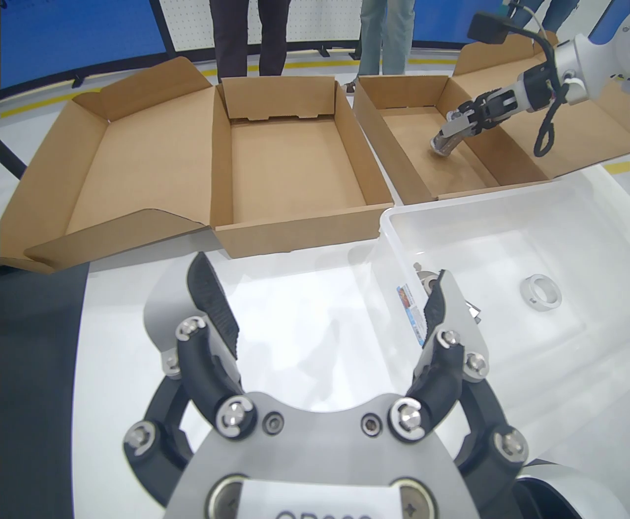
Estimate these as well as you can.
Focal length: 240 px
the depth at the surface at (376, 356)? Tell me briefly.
Approximately 266 mm.
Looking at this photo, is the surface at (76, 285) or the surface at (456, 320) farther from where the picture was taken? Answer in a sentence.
It would be the surface at (76, 285).
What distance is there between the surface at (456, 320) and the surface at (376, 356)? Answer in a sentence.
It's about 194 mm.
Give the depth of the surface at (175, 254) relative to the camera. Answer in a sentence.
That's 315 mm.
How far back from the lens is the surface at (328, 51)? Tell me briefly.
Maybe 1716 mm.
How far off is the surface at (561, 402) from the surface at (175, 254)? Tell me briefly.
Roughly 507 mm.
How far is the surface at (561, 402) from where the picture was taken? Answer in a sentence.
The depth is 241 mm.
